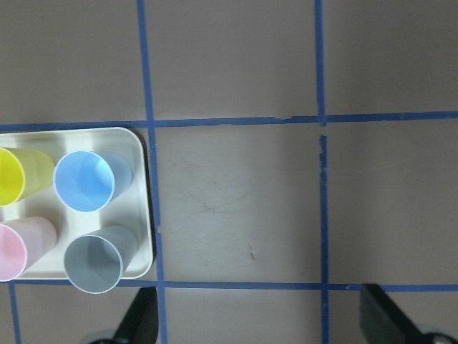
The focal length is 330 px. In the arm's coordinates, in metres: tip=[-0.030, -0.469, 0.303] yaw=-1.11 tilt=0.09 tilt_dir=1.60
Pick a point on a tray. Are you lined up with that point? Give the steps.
Tray: at (127, 211)
Going straight down, the gripper lands at: (259, 196)
Error right in the image ~ -0.193 m
Error up in the image ~ -0.019 m
Image right, in the arm's axes = (cos(yaw), sin(yaw)) = (cos(-1.11), sin(-1.11)) = (0.445, -0.896)
Image up, in the arm's axes = (-sin(yaw), cos(yaw)) = (0.896, 0.445)
Move = error right * image right + error up * image up = -0.193 * (0.445, -0.896) + (-0.019) * (0.896, 0.445) = (-0.103, 0.164) m
Target = tip + move = (-0.030, -0.469) + (-0.103, 0.164) = (-0.133, -0.305) m
Length of the move = sqrt((-0.103)**2 + 0.164**2) = 0.194 m
Lined up (within 0.02 m)? 0.194 >= 0.02, so no
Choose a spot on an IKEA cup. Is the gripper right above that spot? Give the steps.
IKEA cup: at (26, 168)
Going straight down, the gripper lands at: (259, 196)
Error right in the image ~ -0.290 m
Error up in the image ~ 0.049 m
Image right, in the arm's axes = (cos(yaw), sin(yaw)) = (cos(-1.11), sin(-1.11)) = (0.445, -0.896)
Image up, in the arm's axes = (-sin(yaw), cos(yaw)) = (0.896, 0.445)
Move = error right * image right + error up * image up = -0.290 * (0.445, -0.896) + 0.049 * (0.896, 0.445) = (-0.085, 0.282) m
Target = tip + move = (-0.030, -0.469) + (-0.085, 0.282) = (-0.115, -0.187) m
Length of the move = sqrt((-0.085)**2 + 0.282**2) = 0.295 m
Lined up (within 0.02 m)? 0.295 >= 0.02, so no
